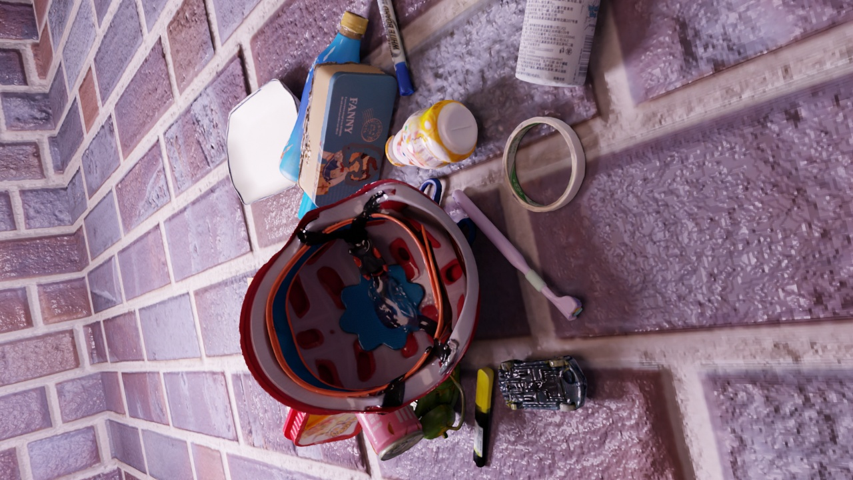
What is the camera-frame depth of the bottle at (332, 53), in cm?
76.4
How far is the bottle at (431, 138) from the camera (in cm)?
63.6
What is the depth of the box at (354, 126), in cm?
72.8
